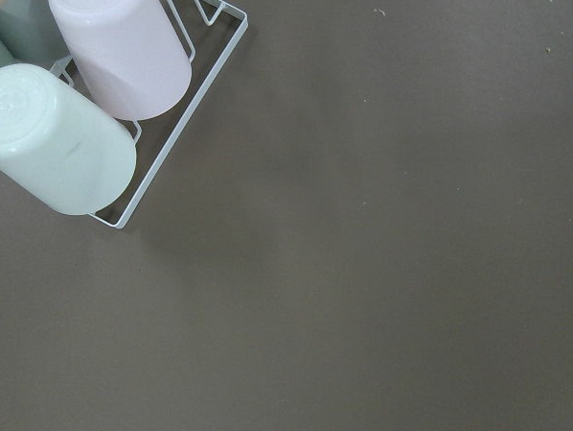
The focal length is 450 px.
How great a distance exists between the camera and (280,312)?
0.380m

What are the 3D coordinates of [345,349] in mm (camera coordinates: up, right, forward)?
(-112, 49, 375)

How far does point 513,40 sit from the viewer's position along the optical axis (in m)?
0.425

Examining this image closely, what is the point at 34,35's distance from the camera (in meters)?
0.303

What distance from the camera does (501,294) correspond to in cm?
38.4

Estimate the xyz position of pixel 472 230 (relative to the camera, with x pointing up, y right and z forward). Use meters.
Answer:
(-0.013, 0.163, 0.393)

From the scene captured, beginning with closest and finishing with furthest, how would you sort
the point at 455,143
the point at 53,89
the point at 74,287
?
the point at 53,89
the point at 74,287
the point at 455,143

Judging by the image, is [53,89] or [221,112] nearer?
[53,89]

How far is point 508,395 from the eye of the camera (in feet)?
1.214

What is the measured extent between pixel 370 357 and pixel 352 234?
104mm

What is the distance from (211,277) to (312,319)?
0.308ft

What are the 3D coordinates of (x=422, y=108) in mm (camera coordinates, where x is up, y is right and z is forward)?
(98, 125, 412)

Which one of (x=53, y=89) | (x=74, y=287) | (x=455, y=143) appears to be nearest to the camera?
(x=53, y=89)

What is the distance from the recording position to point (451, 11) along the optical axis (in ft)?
1.409

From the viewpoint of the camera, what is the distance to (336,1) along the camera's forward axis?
43.1cm

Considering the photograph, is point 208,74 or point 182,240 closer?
point 182,240

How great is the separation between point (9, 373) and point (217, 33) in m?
0.352

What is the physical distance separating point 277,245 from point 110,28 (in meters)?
0.212

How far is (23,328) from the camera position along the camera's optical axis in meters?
0.375

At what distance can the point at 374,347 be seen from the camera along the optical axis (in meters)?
0.376

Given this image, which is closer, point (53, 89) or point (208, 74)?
point (53, 89)

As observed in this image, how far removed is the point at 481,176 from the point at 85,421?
39.8cm

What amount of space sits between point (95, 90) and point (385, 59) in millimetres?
261
